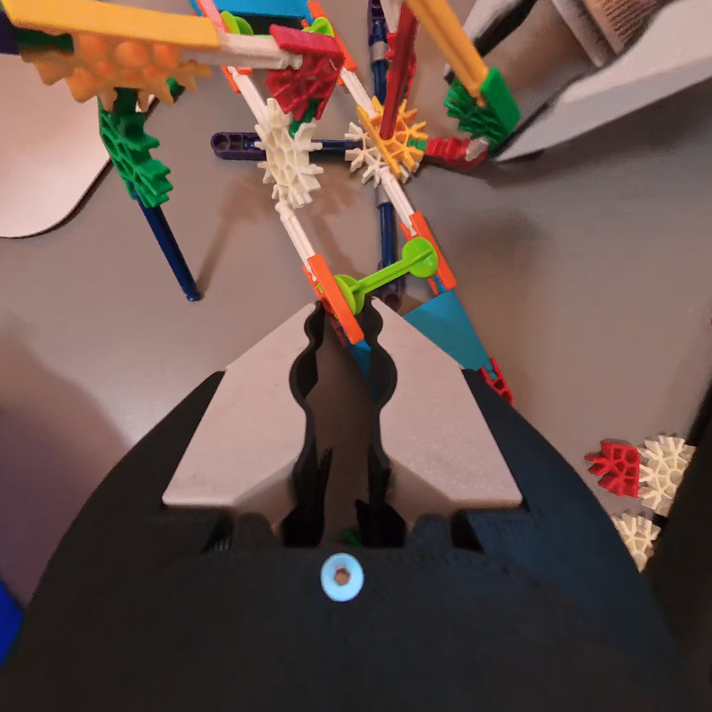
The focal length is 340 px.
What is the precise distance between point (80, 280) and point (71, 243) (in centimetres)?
1.7

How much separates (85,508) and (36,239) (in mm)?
146

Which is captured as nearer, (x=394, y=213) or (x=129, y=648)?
(x=129, y=648)

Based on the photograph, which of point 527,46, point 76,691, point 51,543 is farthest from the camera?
point 527,46

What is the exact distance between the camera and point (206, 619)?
47 mm

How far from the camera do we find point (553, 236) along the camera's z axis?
17.8cm

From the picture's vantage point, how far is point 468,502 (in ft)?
0.213

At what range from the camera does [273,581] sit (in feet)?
0.165

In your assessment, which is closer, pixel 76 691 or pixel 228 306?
pixel 76 691

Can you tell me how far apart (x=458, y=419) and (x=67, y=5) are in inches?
4.45

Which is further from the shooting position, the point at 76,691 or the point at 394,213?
the point at 394,213

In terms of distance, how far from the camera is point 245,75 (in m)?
0.132

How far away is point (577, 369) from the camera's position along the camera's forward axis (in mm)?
177

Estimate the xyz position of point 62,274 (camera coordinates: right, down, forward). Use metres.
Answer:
(-0.129, -0.036, 0.145)

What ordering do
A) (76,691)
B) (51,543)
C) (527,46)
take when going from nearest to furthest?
1. (76,691)
2. (51,543)
3. (527,46)

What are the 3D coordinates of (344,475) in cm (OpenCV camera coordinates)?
(-0.5, 5.3, 15.9)

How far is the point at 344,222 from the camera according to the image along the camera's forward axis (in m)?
0.164

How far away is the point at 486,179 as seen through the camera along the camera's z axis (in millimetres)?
174

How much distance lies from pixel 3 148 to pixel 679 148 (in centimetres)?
33.7

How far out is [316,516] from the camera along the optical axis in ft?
0.513

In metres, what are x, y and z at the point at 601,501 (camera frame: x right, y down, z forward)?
(0.120, 0.070, 0.176)

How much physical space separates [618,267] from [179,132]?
0.230 m

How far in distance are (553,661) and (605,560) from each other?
0.021 metres
